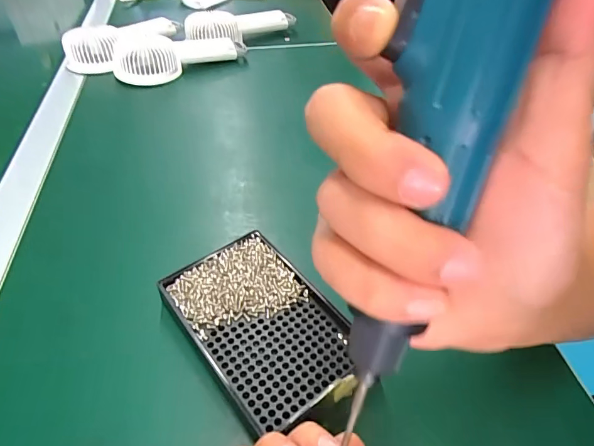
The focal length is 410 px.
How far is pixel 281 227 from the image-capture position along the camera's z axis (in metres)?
0.373

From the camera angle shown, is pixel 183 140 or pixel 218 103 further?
pixel 218 103

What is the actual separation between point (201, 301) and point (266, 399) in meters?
0.083

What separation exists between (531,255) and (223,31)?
590mm

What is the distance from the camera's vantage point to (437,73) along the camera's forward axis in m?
0.116

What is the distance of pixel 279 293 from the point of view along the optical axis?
0.296 m

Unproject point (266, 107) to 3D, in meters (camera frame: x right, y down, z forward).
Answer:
(-0.040, -0.152, 0.536)

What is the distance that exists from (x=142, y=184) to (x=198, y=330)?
7.70 inches

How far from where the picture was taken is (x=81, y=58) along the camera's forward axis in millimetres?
559

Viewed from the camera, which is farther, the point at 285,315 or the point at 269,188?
the point at 269,188

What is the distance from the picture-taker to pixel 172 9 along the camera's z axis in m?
0.746

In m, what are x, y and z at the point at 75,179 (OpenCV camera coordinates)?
(-0.223, -0.043, 0.410)

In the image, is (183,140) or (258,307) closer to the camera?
(258,307)

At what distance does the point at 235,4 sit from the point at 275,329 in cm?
70.9

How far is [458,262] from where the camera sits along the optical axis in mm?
118

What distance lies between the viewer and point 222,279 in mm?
300

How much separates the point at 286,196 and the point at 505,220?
0.291 meters

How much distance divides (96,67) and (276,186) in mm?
339

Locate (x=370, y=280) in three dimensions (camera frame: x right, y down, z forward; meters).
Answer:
(0.022, 0.017, 0.124)

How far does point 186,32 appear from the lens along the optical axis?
60.6 cm

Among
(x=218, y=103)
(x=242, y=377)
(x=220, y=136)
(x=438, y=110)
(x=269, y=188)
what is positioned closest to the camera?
(x=438, y=110)

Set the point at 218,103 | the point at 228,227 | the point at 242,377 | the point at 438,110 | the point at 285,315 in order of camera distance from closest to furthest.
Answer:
the point at 438,110 < the point at 242,377 < the point at 285,315 < the point at 228,227 < the point at 218,103

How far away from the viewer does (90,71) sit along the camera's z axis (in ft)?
1.831
